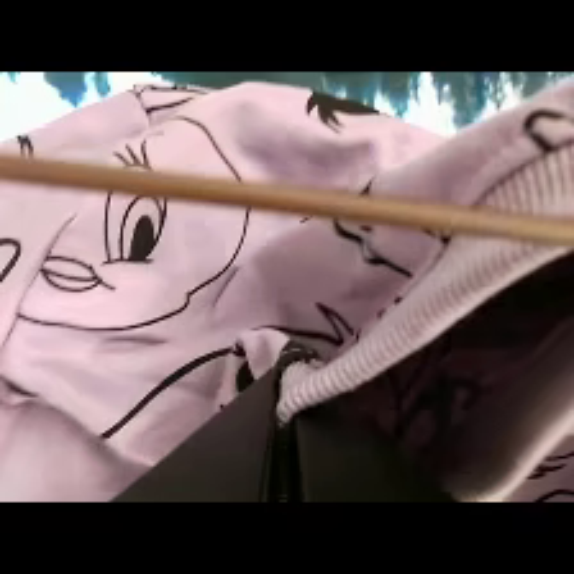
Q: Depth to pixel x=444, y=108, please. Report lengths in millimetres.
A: About 317 millimetres.
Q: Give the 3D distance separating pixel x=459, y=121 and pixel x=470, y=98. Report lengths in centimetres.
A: About 1.4 centimetres.
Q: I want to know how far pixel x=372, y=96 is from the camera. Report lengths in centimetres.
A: About 30.2 centimetres.
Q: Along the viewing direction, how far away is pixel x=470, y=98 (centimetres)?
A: About 32.2 centimetres.
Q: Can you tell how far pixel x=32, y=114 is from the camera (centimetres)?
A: About 24.6 centimetres.
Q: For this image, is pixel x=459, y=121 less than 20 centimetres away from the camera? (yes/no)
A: No.
